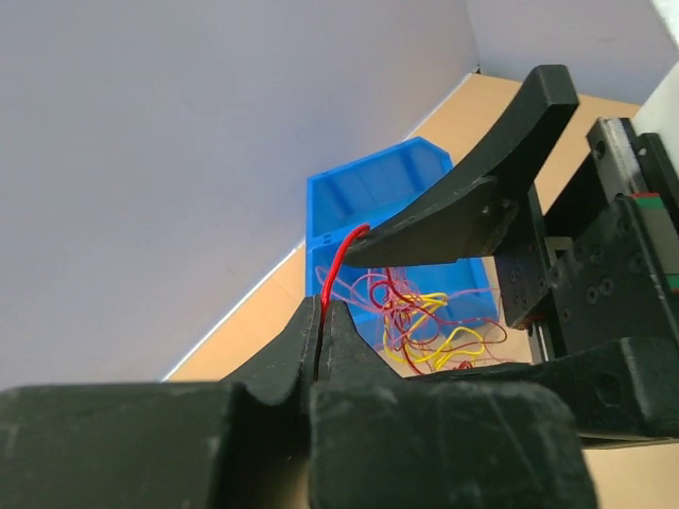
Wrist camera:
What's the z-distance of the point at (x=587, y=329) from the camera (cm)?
Approximately 13.1 cm.
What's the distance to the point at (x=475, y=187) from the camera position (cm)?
It's roughly 15.7 cm from the lens.
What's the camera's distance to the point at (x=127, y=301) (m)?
The point at (x=127, y=301) sits about 0.650 m away.
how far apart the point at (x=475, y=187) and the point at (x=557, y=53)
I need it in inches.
28.9 in
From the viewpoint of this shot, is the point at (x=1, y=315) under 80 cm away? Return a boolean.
True
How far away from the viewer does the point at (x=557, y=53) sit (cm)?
Looks like 72.3 cm.
